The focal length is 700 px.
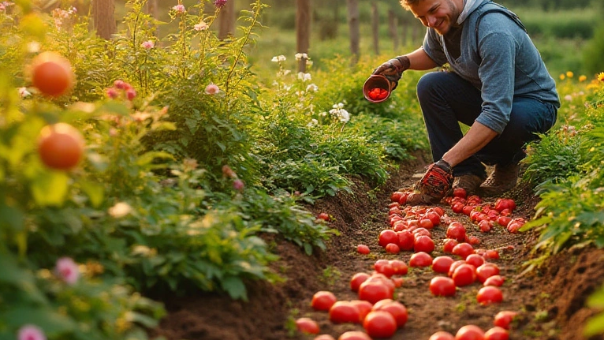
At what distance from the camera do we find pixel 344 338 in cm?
293

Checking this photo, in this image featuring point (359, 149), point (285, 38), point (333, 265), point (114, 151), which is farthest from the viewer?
point (285, 38)

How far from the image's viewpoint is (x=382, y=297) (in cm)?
339

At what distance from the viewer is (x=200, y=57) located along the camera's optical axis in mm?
4269

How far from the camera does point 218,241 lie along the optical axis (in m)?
2.86

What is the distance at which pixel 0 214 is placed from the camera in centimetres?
185

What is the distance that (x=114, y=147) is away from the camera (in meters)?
2.85

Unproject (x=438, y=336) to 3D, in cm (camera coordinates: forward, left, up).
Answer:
(290, -57, -69)

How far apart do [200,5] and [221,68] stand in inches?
16.4

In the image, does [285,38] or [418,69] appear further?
[285,38]

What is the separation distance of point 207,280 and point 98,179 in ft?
1.92

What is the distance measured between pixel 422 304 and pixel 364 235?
4.37 feet

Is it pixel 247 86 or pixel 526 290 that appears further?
pixel 247 86

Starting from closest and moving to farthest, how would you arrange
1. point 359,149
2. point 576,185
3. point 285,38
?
point 576,185, point 359,149, point 285,38

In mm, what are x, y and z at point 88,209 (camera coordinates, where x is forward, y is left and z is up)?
(2454, 726, -132)

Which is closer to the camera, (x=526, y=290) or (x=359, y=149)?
(x=526, y=290)

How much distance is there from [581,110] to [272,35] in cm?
2612

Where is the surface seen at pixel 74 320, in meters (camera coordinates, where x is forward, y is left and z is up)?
(2.08, 0.65, -0.43)

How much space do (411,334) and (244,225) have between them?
0.89 metres

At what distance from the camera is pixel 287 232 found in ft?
12.6

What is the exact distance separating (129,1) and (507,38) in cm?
276

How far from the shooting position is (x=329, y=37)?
33162mm

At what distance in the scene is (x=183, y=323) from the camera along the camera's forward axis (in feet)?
8.91
